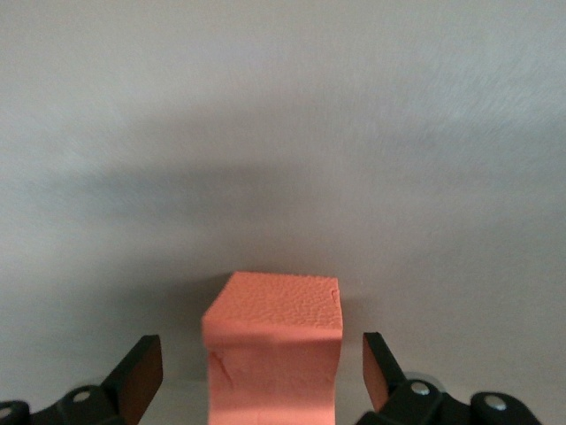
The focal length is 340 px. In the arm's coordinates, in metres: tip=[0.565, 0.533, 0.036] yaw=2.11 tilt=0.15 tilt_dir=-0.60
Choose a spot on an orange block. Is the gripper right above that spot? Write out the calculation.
Orange block: pixel (272, 350)
Going straight down, the gripper lands at: (262, 338)
Gap right in the picture ≈ 0.009 m
Gap up in the picture ≈ 0.007 m (as if seen from straight overhead; perspective puts the point's pixel below the landing spot)
Picture right, in the arm's axes = (cos(yaw), sin(yaw)) = (cos(2.11), sin(2.11)) = (-0.513, 0.858)
Picture up, in the arm's axes = (-sin(yaw), cos(yaw)) = (-0.858, -0.513)
Move = gap right × picture right + gap up × picture up = 0.009 × (-0.513, 0.858) + 0.007 × (-0.858, -0.513) = (-0.011, 0.004) m
Goal = tip + move = (0.565, 0.533) + (-0.011, 0.004) = (0.554, 0.537) m
Length of the move = √((-0.011)² + 0.004²) = 0.012 m
Lined up (within 0.02 m)? 0.012 < 0.02, so yes
